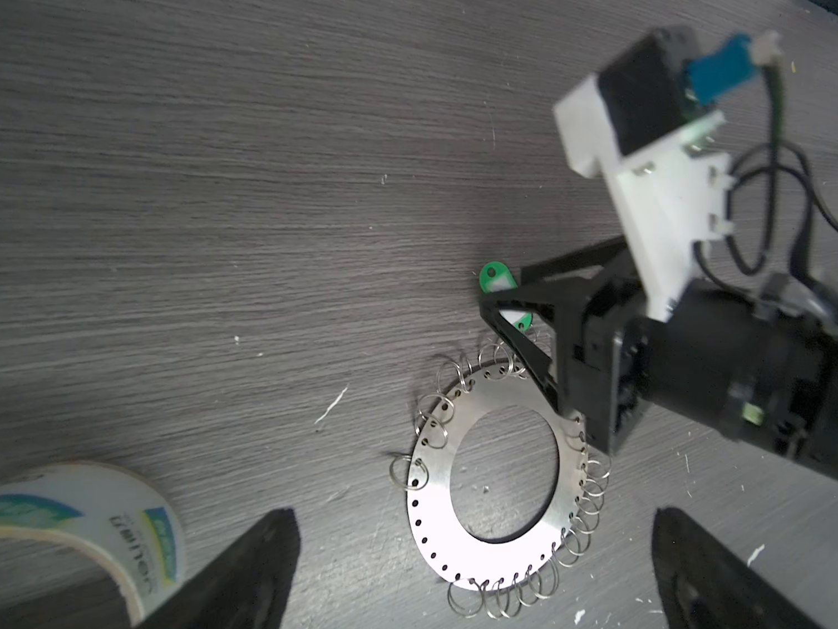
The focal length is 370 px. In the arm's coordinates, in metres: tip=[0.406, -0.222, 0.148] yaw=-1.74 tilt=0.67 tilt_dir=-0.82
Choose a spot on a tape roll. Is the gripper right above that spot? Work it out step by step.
Tape roll: at (88, 506)
Going straight down, the gripper lands at: (364, 426)
Gap right in the image ≈ -0.105 m
Gap up in the image ≈ -0.010 m
Image right, in the arm's axes = (cos(yaw), sin(yaw)) = (cos(-1.74), sin(-1.74)) = (-0.168, -0.986)
Image up, in the arm's axes = (-sin(yaw), cos(yaw)) = (0.986, -0.168)
Move = gap right × image right + gap up × image up = -0.105 × (-0.168, -0.986) + (-0.010) × (0.986, -0.168) = (0.008, 0.105) m
New position = tip + move = (0.406, -0.222) + (0.008, 0.105) = (0.414, -0.117) m
Length of the move = √(0.008² + 0.105²) = 0.105 m
Lined up (within 0.02 m)? 0.105 ≥ 0.02, so no
